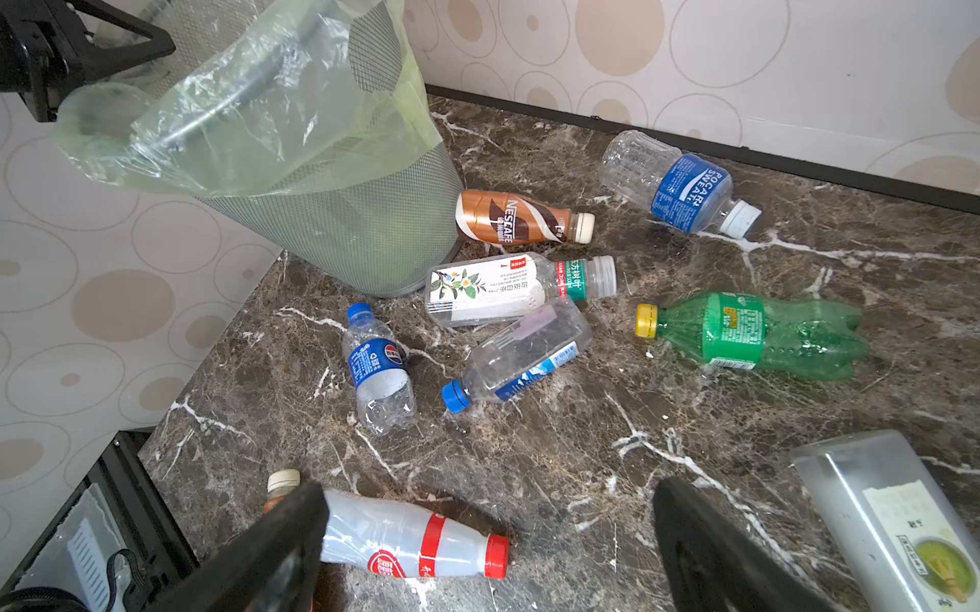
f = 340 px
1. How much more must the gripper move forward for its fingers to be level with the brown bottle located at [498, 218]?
Approximately 32.1 cm.
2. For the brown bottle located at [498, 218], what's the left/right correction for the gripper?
Close to 1.4 cm right.
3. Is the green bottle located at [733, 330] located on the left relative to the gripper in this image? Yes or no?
No.
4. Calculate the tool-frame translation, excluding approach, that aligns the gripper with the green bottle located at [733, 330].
Move 20.2 cm right and 5.8 cm down.
